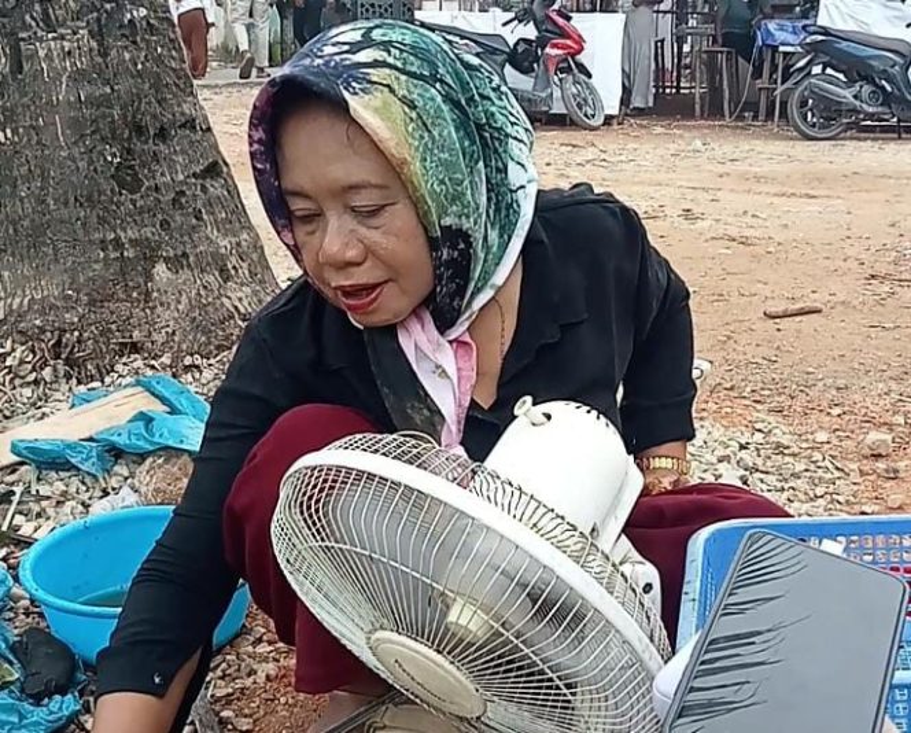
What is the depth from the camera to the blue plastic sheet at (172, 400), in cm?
346.7
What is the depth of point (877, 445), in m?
3.736
